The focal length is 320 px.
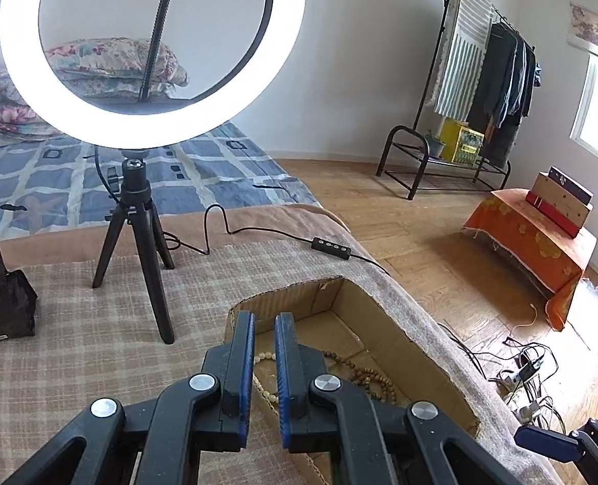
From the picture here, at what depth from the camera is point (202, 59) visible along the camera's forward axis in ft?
4.280

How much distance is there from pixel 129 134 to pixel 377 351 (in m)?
0.359

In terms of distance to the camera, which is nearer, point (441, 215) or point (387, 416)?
point (387, 416)

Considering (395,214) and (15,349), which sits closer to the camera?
(15,349)

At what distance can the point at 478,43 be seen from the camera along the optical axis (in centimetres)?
153.6

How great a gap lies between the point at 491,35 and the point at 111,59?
2.280 metres

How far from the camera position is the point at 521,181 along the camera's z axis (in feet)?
7.868

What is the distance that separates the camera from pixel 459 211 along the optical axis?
1.920 meters

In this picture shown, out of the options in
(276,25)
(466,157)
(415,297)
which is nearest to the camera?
(276,25)

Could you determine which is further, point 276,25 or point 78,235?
point 78,235

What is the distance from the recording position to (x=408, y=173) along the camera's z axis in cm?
216.8

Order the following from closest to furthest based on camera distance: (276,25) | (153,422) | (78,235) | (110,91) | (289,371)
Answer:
(153,422)
(289,371)
(276,25)
(78,235)
(110,91)

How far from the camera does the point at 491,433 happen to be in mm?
301

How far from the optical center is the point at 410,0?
155.4 cm

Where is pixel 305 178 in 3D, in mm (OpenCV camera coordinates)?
(36, -346, 1700)

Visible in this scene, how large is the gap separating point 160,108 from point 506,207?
1640mm

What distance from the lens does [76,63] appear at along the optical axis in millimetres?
663

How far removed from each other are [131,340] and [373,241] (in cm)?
112.1

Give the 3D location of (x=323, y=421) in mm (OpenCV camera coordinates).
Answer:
(7, 45, 70)

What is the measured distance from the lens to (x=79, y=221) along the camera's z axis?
0.477 m

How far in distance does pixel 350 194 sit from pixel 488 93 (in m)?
1.301

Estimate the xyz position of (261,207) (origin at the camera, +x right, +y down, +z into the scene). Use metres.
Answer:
(-0.075, -0.070, 0.628)

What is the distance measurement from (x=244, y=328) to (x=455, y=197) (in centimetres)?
237.2
